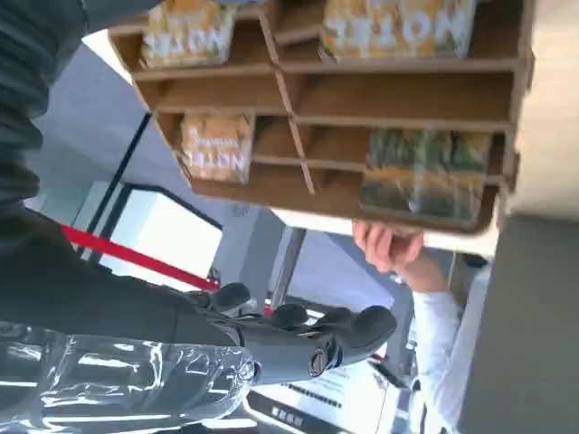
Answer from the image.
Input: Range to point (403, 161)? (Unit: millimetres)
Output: 189
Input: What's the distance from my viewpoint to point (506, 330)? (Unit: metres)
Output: 0.364
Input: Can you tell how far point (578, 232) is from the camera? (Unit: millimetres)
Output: 417
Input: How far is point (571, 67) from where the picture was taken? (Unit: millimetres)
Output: 249
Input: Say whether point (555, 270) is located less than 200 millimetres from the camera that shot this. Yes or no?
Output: no
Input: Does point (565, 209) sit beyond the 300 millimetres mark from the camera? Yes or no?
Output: yes
